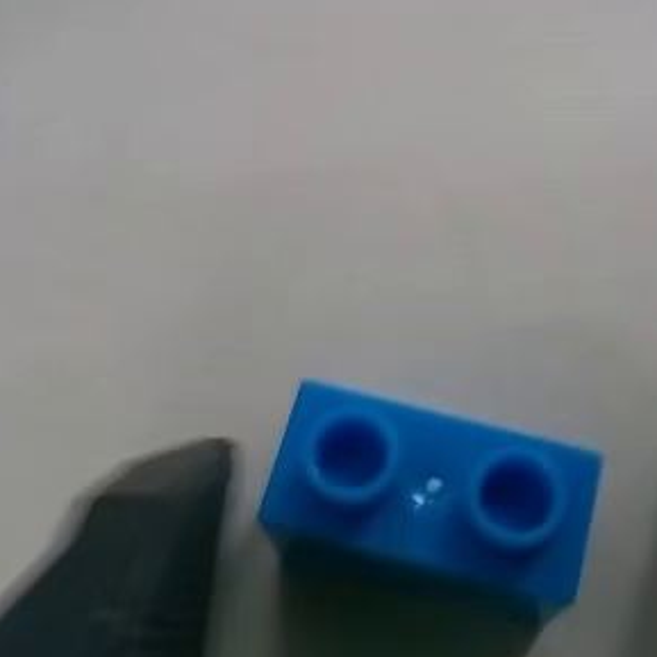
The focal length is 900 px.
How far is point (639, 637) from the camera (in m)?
0.099
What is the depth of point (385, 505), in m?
0.088
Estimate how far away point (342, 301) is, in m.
0.112
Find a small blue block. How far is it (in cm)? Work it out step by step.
Pixel: (385, 487)
Edges: (273, 466), (584, 543)
Size in pixels = √((584 - 273)² + (543 - 466)²) = 320 px
Actual size ≈ 3.1 cm
Distance from the camera = focal length × actual size / size in pixels = 900 × 3.1 / 320 = 8.7 cm
